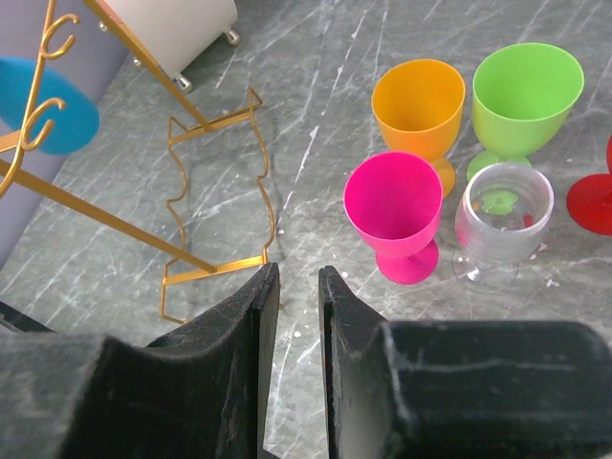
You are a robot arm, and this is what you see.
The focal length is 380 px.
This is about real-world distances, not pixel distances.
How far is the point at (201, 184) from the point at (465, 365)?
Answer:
Around 61.0 cm.
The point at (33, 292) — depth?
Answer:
Around 63.4 cm.
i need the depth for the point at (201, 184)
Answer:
Around 60.5 cm.
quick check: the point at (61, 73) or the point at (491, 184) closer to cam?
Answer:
The point at (491, 184).
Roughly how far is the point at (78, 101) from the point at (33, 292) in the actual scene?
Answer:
Around 40.9 cm.
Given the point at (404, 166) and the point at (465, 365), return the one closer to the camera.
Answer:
The point at (465, 365).
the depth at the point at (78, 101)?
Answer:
Around 39.8 cm.
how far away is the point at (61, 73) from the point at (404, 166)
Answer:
Around 73.5 cm.
